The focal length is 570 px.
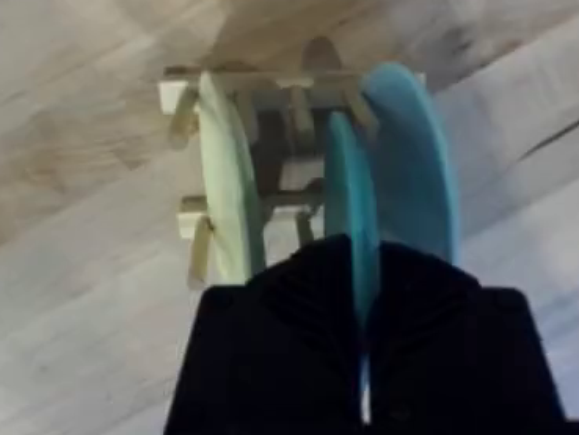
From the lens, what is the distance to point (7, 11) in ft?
0.874

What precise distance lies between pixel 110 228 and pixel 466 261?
0.205 meters

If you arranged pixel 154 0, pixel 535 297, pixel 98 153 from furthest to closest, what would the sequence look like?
pixel 535 297 → pixel 98 153 → pixel 154 0

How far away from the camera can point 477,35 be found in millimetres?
281

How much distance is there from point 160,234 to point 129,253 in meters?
0.021

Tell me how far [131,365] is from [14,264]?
89 mm

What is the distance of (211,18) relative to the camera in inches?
10.69

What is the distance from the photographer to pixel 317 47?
0.280m

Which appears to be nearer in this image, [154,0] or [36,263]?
[154,0]

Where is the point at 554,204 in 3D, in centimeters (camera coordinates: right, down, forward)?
(15.9, -0.8, 32.9)

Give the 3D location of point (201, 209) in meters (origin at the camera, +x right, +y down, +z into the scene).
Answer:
(-0.044, -0.004, 0.302)

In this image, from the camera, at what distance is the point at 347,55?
282 mm

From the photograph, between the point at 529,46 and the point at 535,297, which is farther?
the point at 535,297

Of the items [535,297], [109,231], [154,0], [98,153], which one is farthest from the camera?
[535,297]

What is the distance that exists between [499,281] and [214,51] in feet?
0.721

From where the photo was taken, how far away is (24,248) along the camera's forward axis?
0.320 m

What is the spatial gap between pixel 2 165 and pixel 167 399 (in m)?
0.172

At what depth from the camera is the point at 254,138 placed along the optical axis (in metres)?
0.298

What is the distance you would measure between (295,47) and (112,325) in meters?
0.191

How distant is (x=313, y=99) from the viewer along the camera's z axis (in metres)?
0.273

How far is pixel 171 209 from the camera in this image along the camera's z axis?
31.5 centimetres

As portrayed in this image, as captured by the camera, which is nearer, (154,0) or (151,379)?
(154,0)

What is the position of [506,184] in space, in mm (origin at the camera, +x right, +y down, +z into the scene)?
(125, -19, 321)
